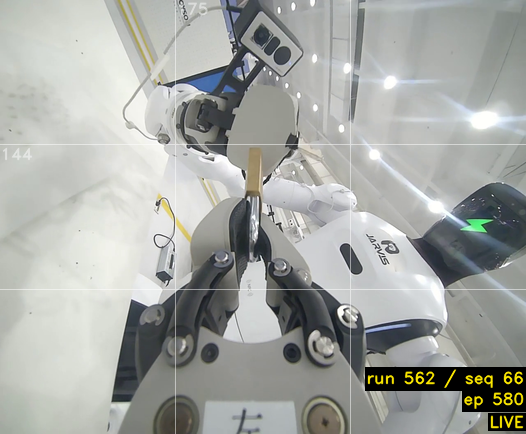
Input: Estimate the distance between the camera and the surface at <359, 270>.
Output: 38.5 centimeters.
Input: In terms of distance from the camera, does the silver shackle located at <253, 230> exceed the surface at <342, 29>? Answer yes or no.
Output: No.
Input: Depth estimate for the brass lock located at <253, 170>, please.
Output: 12.8 centimeters.
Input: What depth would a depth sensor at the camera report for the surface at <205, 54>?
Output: 229.0 centimeters.
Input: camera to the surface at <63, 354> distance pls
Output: 18.6 centimeters.
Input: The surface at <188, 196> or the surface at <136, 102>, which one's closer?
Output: The surface at <136, 102>.
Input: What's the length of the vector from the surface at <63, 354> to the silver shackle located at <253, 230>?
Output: 25.5 centimeters.
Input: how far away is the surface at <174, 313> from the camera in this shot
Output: 7.0 centimeters.
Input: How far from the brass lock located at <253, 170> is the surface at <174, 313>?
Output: 9.2 centimeters.
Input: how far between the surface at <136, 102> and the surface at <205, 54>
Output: 248.4 centimeters.
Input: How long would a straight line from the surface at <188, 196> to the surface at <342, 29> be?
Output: 538.9 centimeters.
